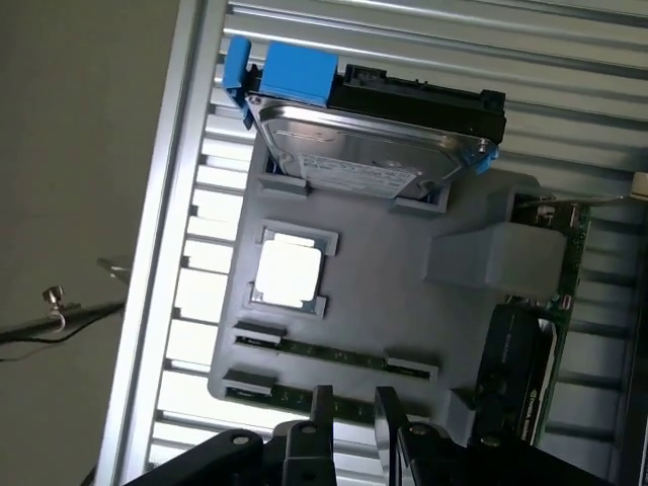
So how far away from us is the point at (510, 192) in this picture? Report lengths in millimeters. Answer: 261 millimeters.
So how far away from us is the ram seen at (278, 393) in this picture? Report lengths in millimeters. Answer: 284 millimeters.
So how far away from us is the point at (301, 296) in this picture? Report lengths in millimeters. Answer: 283 millimeters.
